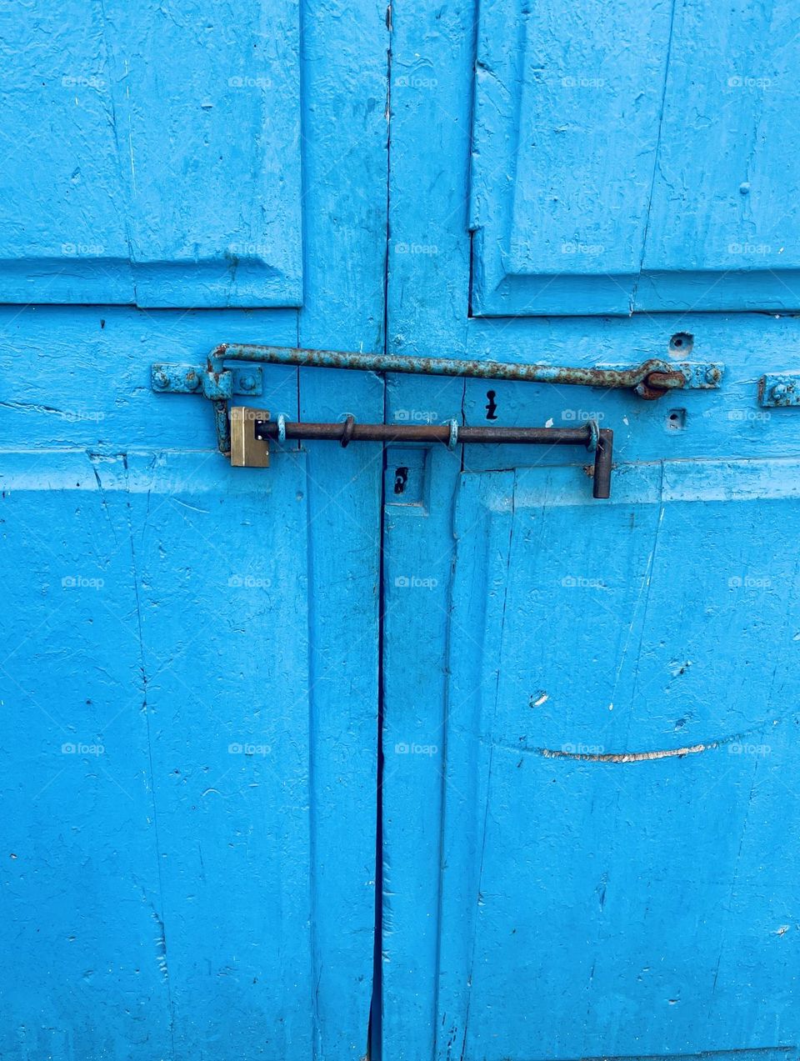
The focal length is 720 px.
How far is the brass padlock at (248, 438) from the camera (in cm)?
90.8
